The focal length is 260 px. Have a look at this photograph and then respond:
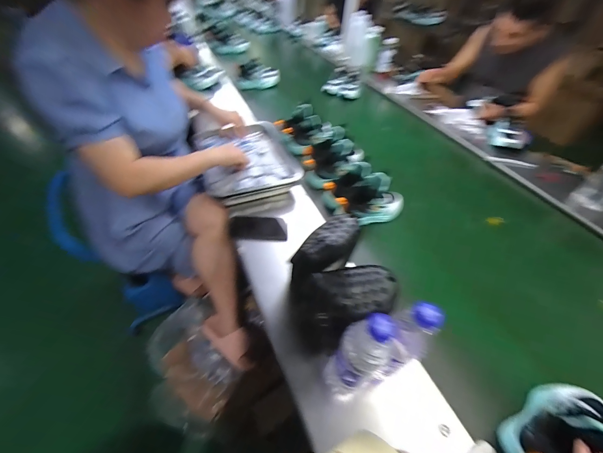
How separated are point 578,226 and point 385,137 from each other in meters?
0.715

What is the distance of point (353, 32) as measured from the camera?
1848 millimetres

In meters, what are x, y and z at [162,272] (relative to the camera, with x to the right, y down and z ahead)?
(-0.536, 0.176, 0.992)

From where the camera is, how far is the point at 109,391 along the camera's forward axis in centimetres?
113.2

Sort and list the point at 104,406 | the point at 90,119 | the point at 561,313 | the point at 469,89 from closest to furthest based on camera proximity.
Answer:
1. the point at 90,119
2. the point at 561,313
3. the point at 104,406
4. the point at 469,89

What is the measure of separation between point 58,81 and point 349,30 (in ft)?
6.591

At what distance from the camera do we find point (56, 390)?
1020mm

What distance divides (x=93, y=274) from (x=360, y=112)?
1300mm

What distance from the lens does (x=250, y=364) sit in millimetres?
731

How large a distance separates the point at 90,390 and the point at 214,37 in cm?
263.3

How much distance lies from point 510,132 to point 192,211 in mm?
1300

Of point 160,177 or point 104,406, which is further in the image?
point 104,406

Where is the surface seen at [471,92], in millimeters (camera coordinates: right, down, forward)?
(1114, -879, 1688)

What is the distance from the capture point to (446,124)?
125.7cm

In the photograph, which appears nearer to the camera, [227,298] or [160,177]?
[160,177]

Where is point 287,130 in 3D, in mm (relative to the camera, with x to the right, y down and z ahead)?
(-53, -351, 945)

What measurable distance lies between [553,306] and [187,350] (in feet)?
3.537

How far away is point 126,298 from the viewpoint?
1028 mm

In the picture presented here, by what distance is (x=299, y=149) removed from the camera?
0.897 m

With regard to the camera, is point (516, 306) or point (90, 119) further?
point (516, 306)

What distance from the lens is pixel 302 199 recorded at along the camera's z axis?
103.6 cm

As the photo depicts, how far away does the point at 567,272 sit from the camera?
2.291ft

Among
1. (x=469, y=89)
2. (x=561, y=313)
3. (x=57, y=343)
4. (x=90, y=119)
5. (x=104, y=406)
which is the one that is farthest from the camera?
(x=469, y=89)
